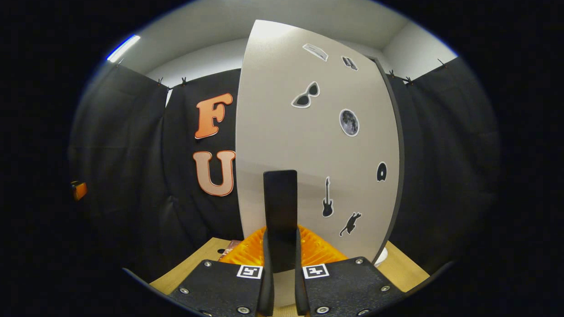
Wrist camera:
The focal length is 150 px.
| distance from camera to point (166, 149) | 76.1 centimetres. |
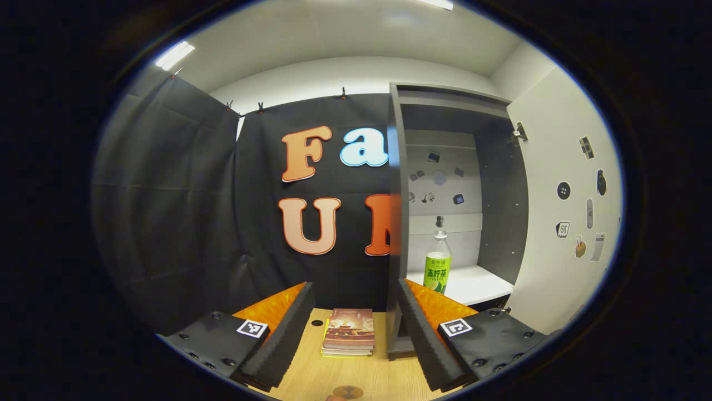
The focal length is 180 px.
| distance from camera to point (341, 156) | 82.5 centimetres. |
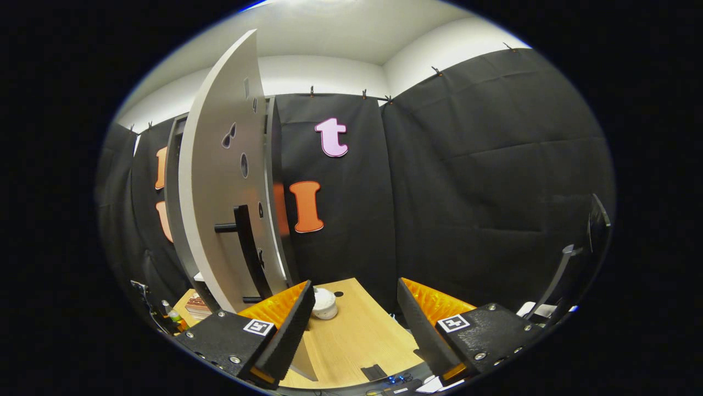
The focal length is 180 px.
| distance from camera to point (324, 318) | 59.6 centimetres. |
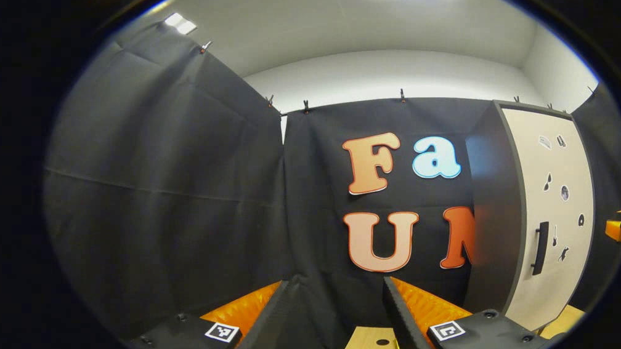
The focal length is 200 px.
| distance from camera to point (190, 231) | 45.2 centimetres. |
